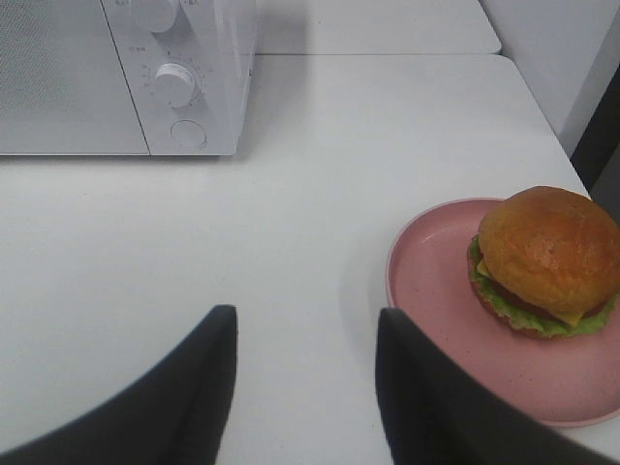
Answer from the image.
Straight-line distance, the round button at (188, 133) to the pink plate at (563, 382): 40.0 centimetres.
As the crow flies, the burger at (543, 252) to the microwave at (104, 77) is 39.9 centimetres.
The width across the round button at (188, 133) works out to 3.5 centimetres.
